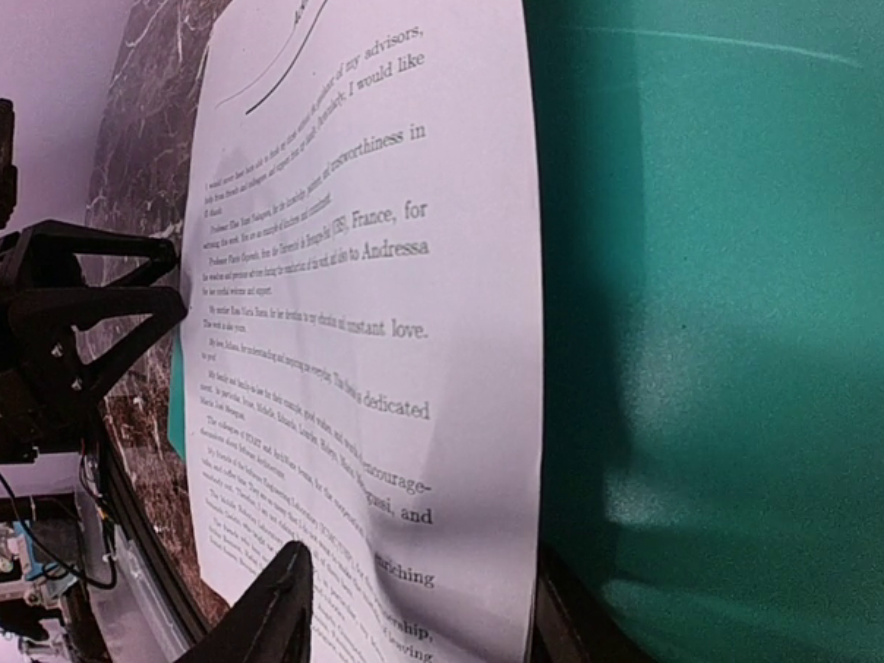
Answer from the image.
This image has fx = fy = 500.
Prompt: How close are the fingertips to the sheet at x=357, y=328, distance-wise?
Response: 0.054 m

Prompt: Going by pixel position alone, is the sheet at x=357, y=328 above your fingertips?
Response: yes

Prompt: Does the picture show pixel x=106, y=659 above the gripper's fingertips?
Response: no

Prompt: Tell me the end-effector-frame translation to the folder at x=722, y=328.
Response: 0.049 m right, 0.054 m up and 0.001 m forward

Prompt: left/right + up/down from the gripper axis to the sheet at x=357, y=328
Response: 0.014 m left and 0.035 m up

